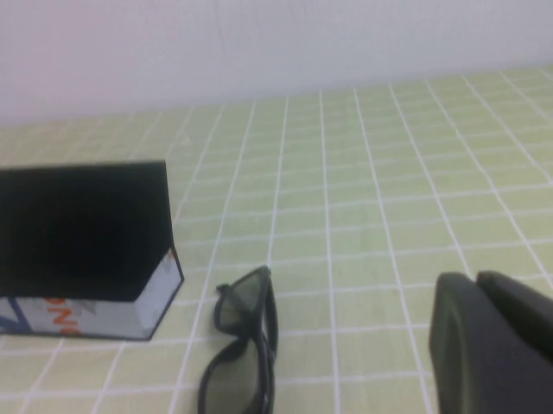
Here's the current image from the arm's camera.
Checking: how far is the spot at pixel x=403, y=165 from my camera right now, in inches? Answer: 20.4 inches
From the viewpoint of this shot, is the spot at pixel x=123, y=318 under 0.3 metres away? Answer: nope
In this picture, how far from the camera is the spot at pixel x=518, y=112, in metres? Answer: 0.579 metres
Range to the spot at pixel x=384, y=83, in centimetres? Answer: 74.5 centimetres
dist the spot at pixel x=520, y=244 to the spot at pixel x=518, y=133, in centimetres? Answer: 19.9 centimetres
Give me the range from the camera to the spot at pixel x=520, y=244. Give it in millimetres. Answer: 382 millimetres
